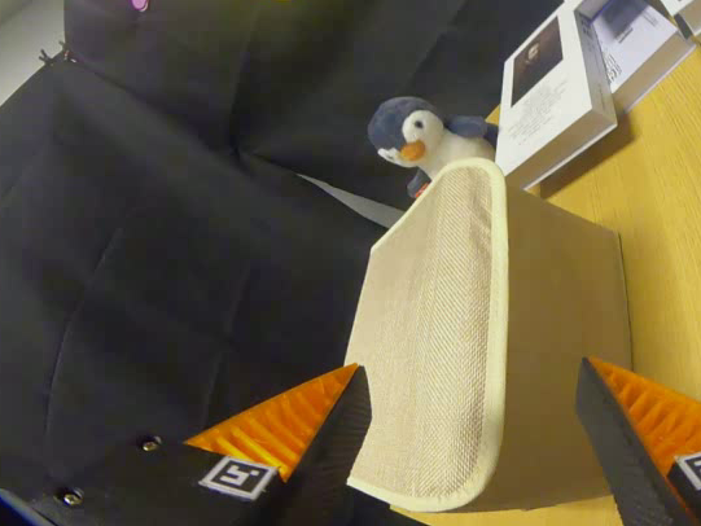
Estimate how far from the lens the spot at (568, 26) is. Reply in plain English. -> The spot at (568, 26) is at a depth of 403 mm.
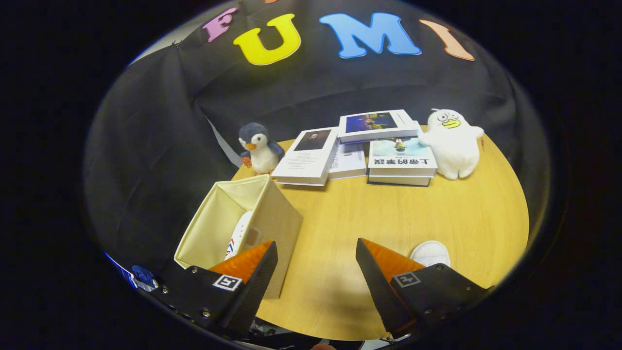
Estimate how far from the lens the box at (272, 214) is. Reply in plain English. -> The box at (272, 214) is at a depth of 284 mm.
